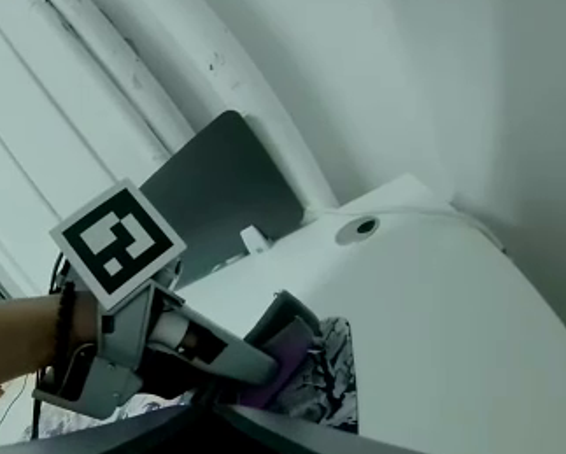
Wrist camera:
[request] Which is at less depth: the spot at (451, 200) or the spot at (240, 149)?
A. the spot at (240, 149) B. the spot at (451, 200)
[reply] A.
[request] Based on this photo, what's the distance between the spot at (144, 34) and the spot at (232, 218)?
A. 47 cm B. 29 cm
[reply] A.
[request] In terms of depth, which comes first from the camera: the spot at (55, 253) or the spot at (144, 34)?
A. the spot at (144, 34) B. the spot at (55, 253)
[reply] A.
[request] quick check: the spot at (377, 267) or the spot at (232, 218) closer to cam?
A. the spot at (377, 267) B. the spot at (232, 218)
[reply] A.
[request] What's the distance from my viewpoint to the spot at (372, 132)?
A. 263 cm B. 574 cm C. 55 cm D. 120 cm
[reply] C.
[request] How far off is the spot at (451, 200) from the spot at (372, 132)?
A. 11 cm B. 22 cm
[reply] B.
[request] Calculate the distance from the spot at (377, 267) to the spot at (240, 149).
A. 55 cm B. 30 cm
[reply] B.
